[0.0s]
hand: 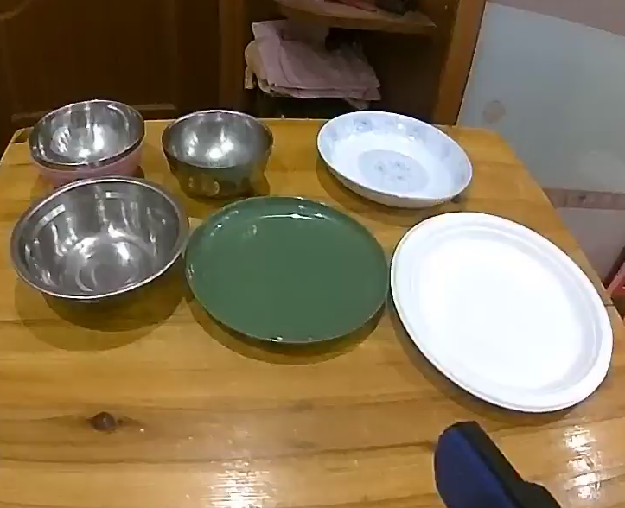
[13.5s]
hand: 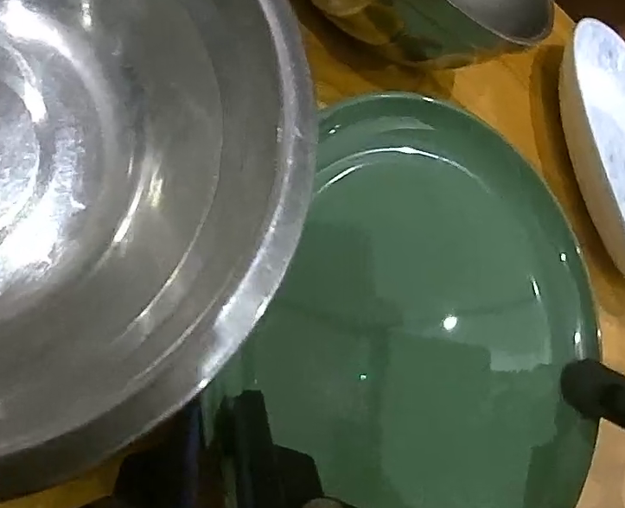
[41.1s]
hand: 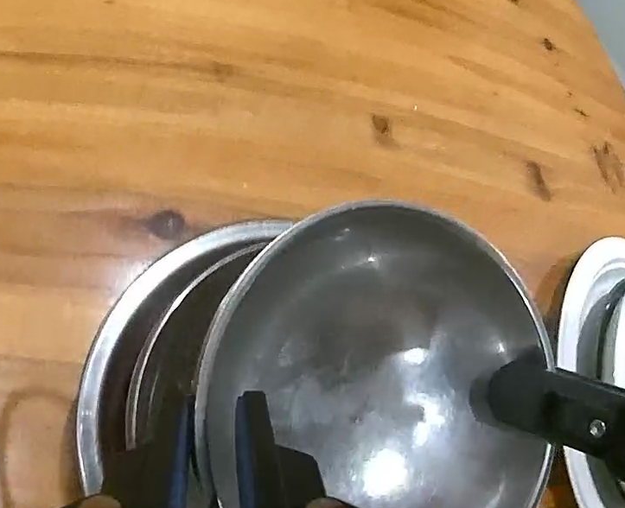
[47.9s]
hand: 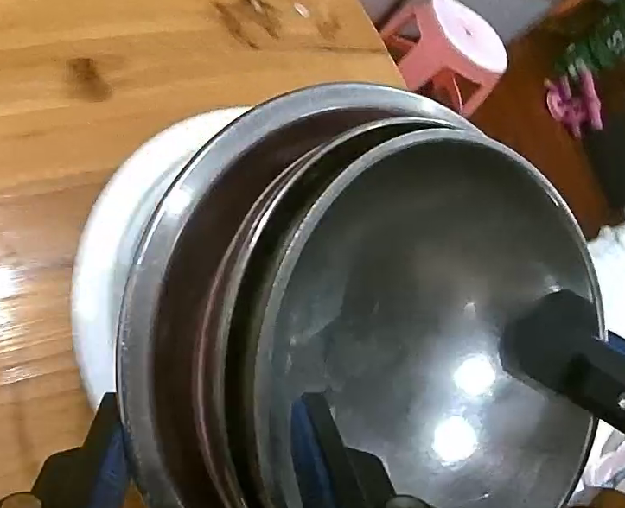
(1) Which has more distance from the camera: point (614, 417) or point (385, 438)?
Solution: point (385, 438)
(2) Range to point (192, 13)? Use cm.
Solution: 32.0
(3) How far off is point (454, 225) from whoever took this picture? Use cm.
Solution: 14.5
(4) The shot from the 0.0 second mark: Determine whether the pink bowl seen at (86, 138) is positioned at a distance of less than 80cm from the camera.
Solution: yep
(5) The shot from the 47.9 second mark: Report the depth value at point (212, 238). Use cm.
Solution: 11.2
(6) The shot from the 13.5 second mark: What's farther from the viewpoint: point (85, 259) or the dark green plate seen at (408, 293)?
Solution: dark green plate seen at (408, 293)
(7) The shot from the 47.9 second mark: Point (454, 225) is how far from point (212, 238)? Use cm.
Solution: 6.9
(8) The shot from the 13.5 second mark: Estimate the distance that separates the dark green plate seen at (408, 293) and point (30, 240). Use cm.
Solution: 10.1
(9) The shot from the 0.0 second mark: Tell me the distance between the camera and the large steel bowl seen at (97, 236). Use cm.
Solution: 45.6
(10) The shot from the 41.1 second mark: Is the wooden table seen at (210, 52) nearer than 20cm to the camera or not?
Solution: nope
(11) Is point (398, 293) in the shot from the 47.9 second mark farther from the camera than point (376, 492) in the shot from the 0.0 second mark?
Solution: nope
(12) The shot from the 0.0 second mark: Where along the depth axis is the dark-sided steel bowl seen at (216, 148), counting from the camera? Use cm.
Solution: 54.6
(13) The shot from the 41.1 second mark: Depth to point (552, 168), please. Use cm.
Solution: 38.3
